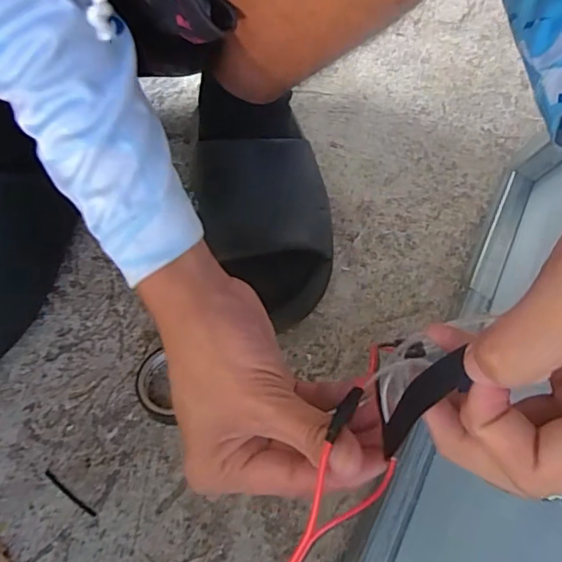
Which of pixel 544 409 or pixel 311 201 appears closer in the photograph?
pixel 544 409

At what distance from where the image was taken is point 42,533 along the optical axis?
12.91 inches

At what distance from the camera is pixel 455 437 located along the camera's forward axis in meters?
0.19

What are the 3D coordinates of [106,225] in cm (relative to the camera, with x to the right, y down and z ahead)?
(-8.2, -2.6, 23.9)

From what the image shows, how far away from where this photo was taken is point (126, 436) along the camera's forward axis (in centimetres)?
35.8

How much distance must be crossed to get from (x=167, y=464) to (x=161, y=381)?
57 millimetres

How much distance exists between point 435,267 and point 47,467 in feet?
1.04

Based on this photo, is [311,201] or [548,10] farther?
[311,201]

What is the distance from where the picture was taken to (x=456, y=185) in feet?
1.54

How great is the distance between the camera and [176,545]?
32.4cm

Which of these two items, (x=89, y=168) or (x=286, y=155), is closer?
(x=89, y=168)

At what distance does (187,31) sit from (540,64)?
17.4 cm

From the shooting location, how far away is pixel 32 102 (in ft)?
0.75

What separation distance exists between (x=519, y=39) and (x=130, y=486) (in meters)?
0.34

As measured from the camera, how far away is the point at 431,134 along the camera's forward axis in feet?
1.66

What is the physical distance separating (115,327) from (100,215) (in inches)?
6.94

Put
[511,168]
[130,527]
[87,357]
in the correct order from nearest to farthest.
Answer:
[130,527] → [87,357] → [511,168]

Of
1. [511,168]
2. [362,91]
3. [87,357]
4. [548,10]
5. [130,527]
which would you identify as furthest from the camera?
[362,91]

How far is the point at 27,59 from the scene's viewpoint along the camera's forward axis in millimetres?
223

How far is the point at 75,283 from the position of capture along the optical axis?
41.5 centimetres

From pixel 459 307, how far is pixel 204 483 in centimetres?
22.1

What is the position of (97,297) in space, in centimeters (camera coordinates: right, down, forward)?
(-14.5, 1.3, 41.0)

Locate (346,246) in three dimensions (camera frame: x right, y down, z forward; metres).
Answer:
(0.056, -0.030, 0.437)
